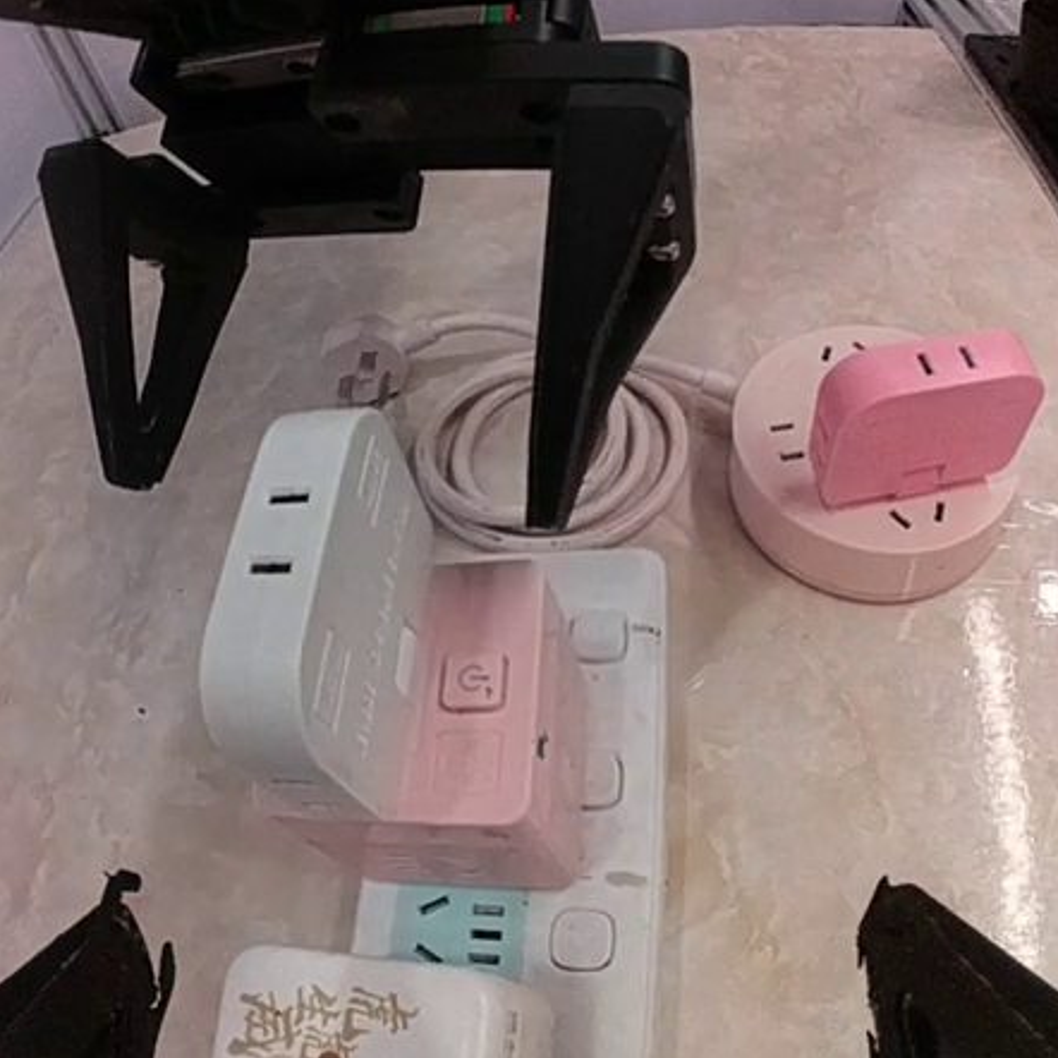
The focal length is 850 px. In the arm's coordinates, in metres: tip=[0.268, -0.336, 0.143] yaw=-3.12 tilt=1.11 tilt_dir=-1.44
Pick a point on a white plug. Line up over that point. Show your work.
White plug: pixel (309, 657)
Where the gripper would land: (605, 1008)
Error right in the picture ≈ -0.026 m
Error up in the picture ≈ 0.041 m
Picture right, in the arm's axes = (cos(yaw), sin(yaw)) = (cos(-3.12), sin(-3.12)) = (-1.000, -0.022)
Picture up, in the arm's axes = (-sin(yaw), cos(yaw)) = (0.022, -1.000)
Move = error right × picture right + error up × picture up = -0.026 × (-1.000, -0.022) + 0.041 × (0.022, -1.000) = (0.027, -0.040) m
New position = tip + move = (0.268, -0.336) + (0.027, -0.040) = (0.295, -0.376) m
Distance to move = √(0.027² + (-0.040)²) = 0.048 m
Lined up before the move (within 0.02 m)? 0.048 ≥ 0.02, so no
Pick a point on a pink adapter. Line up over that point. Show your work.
Pink adapter: pixel (841, 460)
Where the gripper would land: (605, 1008)
Error right in the picture ≈ 0.079 m
Error up in the picture ≈ 0.129 m
Picture right, in the arm's axes = (cos(yaw), sin(yaw)) = (cos(-3.12), sin(-3.12)) = (-1.000, -0.022)
Picture up, in the arm's axes = (-sin(yaw), cos(yaw)) = (0.022, -1.000)
Move = error right × picture right + error up × picture up = 0.079 × (-1.000, -0.022) + 0.129 × (0.022, -1.000) = (-0.076, -0.131) m
New position = tip + move = (0.268, -0.336) + (-0.076, -0.131) = (0.192, -0.467) m
Distance to move = √((-0.076)² + (-0.131)²) = 0.151 m
Lined up before the move (within 0.02 m)? 0.151 ≥ 0.02, so no
